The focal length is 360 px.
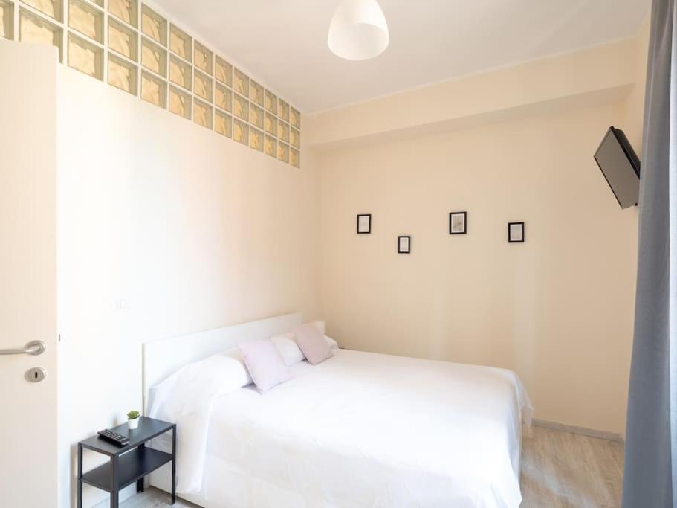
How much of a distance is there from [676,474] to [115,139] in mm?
3137

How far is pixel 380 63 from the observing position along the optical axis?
9.86 ft

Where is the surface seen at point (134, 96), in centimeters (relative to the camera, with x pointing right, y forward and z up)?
(-129, 231, 100)

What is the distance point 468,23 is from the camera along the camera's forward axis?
8.16ft

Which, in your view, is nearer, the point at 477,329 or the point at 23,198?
the point at 23,198

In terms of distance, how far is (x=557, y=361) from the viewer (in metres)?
3.09

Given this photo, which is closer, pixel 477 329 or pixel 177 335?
pixel 177 335

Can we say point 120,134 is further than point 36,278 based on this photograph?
Yes

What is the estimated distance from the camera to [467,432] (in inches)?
69.1

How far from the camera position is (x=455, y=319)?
3.49m

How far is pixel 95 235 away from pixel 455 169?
3015 mm

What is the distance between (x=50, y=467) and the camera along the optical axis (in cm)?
161

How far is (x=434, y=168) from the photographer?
3624 mm

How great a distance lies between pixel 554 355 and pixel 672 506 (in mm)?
1891

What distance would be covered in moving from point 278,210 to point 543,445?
304 cm

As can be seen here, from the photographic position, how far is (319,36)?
2.66 m

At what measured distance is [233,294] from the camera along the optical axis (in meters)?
3.05

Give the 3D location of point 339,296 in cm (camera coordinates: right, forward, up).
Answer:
(1, 413, -49)

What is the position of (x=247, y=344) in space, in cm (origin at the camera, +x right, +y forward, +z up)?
(-63, 252, -63)

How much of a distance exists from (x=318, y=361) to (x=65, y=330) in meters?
1.74

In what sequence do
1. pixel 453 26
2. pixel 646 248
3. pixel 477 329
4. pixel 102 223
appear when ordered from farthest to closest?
pixel 477 329 > pixel 453 26 > pixel 102 223 > pixel 646 248

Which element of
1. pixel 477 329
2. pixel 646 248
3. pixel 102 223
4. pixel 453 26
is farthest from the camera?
pixel 477 329

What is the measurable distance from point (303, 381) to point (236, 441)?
69cm
